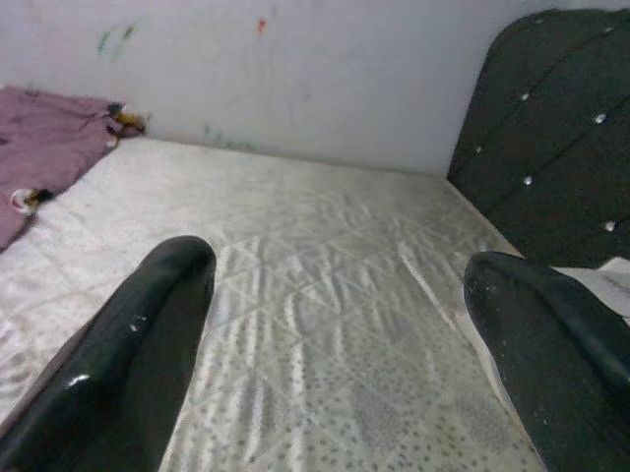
How far does pixel (585, 235) lie from the point of view of this shot? (in metres) Digits only. 0.813
How far does pixel (239, 441) lie from the point of view of this shot? (in metres) Digits only. 0.453
How far does pixel (49, 230) lie from the point of view of this shot? (in metres) Digits only. 0.749
How far does pixel (605, 332) lie from the point of view of this shot? (in metres) Digits only. 0.062
How far does pixel (382, 320) lie from the point of view of this shot? (in metres) Digits only. 0.689
How far does pixel (471, 198) lie from the point of view of this shot? (in metres) Digits only. 1.226
